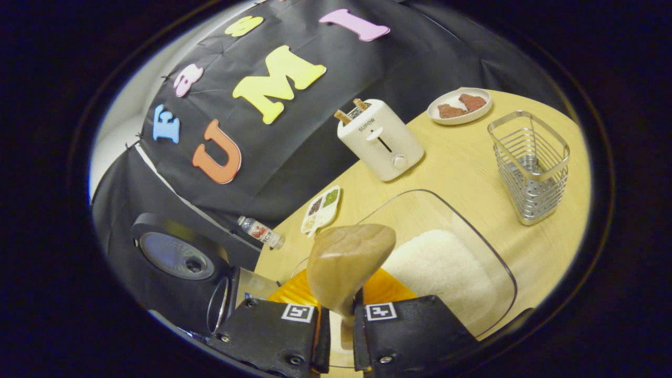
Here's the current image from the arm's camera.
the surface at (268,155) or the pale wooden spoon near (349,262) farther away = The surface at (268,155).
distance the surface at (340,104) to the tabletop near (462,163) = 49.4 cm.
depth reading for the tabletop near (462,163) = 25.2 cm.
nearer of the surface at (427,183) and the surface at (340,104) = The surface at (427,183).
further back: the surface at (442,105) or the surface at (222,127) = The surface at (222,127).
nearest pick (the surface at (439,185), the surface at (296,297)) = The surface at (296,297).
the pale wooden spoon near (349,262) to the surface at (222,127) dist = 84.4 cm.
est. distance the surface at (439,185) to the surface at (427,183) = 2.9 cm.
